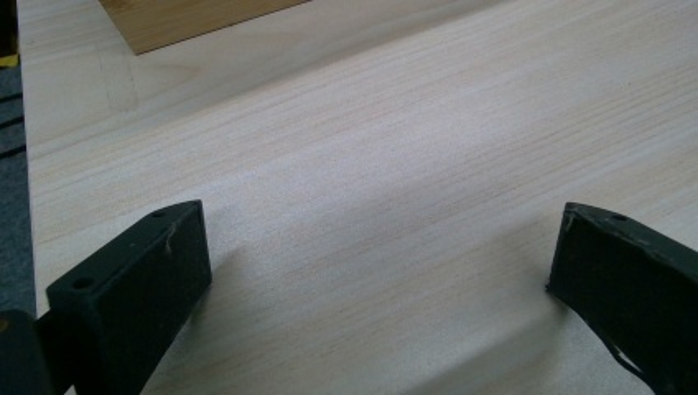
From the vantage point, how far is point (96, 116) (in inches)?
4.77

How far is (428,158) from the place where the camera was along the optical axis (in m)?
0.113

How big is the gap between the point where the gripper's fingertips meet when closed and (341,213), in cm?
1.5

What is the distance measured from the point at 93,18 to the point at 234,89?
0.074 metres

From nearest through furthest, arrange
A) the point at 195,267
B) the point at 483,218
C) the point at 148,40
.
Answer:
the point at 195,267
the point at 483,218
the point at 148,40

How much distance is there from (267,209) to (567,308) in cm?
8.5

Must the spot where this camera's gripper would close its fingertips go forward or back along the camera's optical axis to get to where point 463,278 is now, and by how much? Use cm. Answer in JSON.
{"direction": "back", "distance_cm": 1.8}

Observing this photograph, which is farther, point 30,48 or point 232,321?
point 30,48

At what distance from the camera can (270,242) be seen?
100mm

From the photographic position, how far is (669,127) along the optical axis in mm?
118

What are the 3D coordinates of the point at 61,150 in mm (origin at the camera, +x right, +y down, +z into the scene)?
(-93, -15, 115)

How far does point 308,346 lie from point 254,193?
0.046 m

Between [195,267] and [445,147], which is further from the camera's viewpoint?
[445,147]

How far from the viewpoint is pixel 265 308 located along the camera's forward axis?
0.092 meters

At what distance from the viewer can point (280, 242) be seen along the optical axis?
100mm

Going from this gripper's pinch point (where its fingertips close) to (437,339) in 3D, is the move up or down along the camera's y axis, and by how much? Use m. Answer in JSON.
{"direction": "down", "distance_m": 0.028}

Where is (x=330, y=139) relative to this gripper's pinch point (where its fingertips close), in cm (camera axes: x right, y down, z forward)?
(-1.6, -2.6, 0.2)

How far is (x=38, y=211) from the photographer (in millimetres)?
106

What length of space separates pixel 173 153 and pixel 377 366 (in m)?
0.088

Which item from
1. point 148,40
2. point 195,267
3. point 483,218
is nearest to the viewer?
point 195,267

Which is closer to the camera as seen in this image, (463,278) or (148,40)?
(463,278)

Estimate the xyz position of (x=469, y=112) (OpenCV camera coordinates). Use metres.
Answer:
(0.041, -0.029, 0.121)

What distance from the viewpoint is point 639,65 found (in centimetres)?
13.1

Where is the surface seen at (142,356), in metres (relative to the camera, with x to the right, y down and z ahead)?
(-0.038, 0.029, 0.065)

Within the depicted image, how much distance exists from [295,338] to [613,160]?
0.362ft

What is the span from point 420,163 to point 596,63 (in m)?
0.082

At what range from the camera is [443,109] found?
121 millimetres
